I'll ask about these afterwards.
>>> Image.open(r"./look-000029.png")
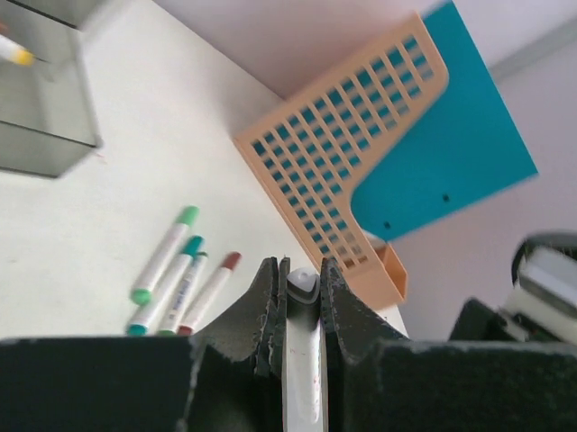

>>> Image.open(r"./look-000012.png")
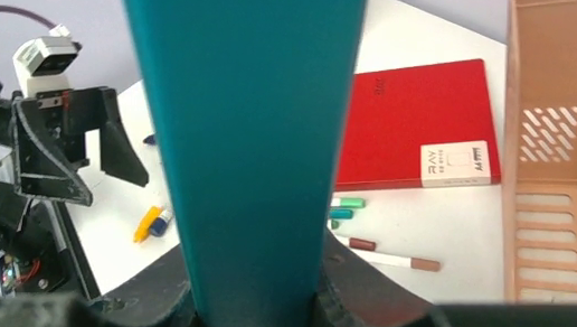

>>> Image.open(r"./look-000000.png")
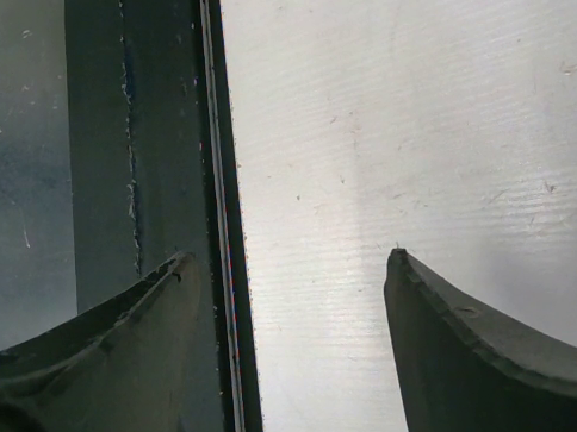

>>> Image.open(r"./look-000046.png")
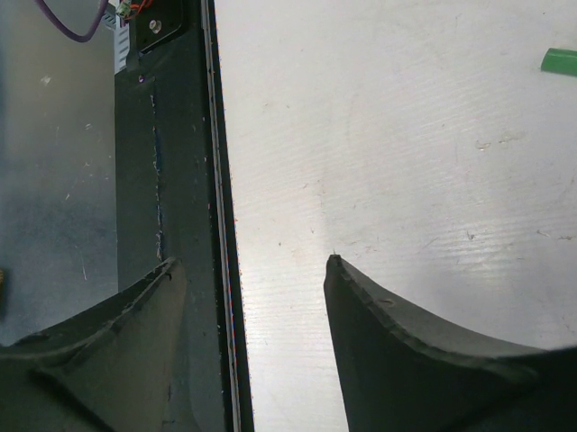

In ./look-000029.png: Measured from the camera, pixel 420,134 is 0.482 m away.
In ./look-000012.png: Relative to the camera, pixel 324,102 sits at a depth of 0.054 m.
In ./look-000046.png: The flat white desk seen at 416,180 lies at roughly 0.261 m from the camera.
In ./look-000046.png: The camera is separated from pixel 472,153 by 0.247 m.
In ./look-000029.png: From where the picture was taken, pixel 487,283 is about 0.759 m away.
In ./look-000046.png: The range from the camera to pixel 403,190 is 0.264 m.
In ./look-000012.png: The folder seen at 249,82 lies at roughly 0.051 m from the camera.
